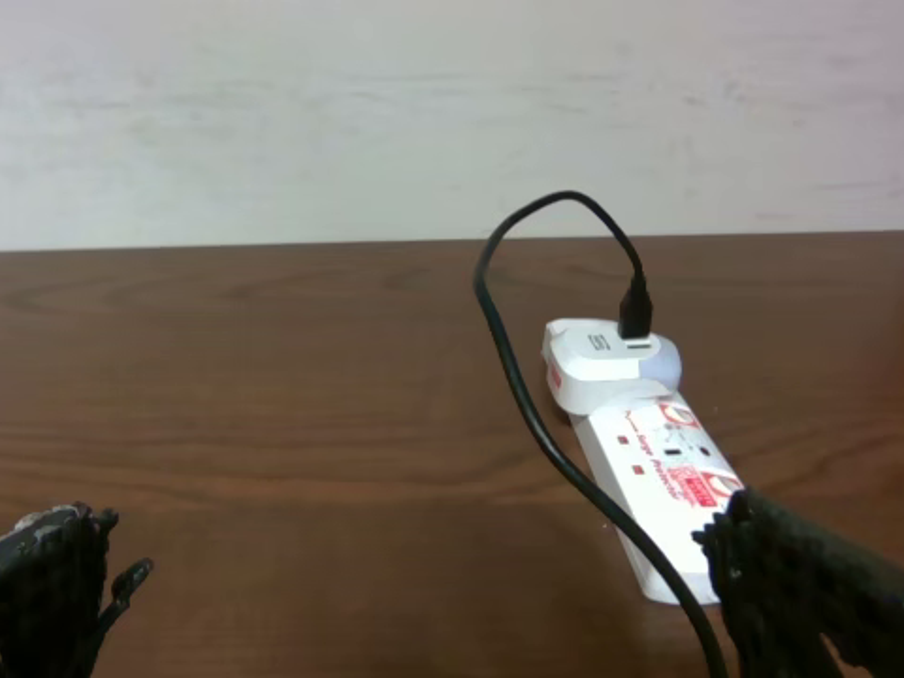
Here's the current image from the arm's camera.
Do I correct left or right to get aligned with the white adapter? Right
